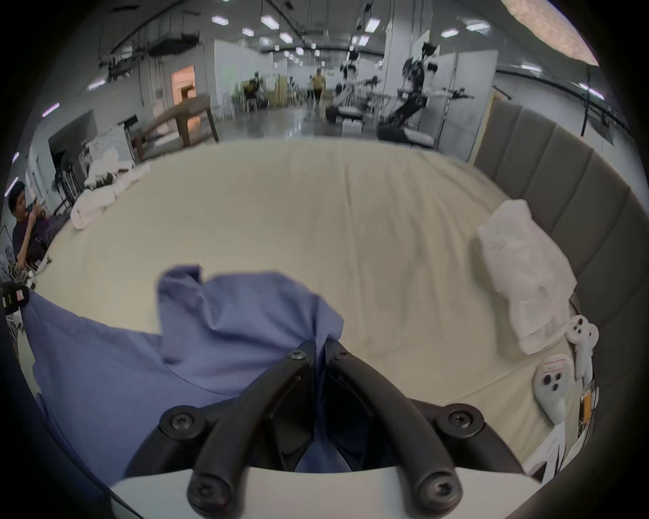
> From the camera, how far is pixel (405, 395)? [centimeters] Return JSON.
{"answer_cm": 13.2}
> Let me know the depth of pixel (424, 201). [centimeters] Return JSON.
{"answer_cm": 33.1}
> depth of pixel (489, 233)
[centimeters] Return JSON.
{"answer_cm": 22.4}
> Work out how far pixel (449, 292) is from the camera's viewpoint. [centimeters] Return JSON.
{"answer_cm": 20.2}
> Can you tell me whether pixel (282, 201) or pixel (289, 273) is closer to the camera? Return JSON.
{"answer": "pixel (289, 273)"}
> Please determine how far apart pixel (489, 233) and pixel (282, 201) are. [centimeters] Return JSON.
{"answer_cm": 33.8}
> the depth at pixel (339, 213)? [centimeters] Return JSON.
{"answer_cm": 28.6}
